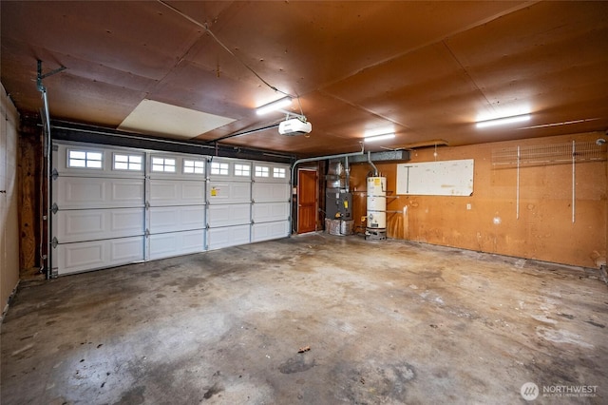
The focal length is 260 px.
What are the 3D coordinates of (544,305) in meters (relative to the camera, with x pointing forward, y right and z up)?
(3.12, 2.90, -1.24)

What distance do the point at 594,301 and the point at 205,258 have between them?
5.97 meters

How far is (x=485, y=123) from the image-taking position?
13.0 ft

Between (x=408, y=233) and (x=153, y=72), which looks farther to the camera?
(x=408, y=233)

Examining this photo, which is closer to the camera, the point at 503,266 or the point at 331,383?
the point at 331,383

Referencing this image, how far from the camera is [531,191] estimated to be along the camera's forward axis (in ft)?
16.7

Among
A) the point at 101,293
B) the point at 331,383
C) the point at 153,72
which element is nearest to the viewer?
the point at 331,383

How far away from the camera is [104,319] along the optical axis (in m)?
2.72

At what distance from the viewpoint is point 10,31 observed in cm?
174

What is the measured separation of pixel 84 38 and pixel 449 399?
353 centimetres

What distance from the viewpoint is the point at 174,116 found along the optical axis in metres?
3.70

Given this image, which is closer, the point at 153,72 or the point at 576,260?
the point at 153,72

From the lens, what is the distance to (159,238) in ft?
16.7

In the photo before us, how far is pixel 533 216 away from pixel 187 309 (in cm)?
629

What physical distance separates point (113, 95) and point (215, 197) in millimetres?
3212

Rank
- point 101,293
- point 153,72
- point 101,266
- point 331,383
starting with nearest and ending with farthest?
point 331,383, point 153,72, point 101,293, point 101,266

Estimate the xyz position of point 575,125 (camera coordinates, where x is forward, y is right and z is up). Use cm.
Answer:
(408, 428, 121)

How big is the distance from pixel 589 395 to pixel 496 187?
459cm

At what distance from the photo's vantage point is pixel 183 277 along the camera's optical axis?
409 cm

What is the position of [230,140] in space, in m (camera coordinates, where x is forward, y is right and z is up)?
(5.49, -1.56, 1.32)

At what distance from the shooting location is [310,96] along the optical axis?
288cm

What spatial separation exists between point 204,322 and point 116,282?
6.70ft

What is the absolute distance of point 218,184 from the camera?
5.98m
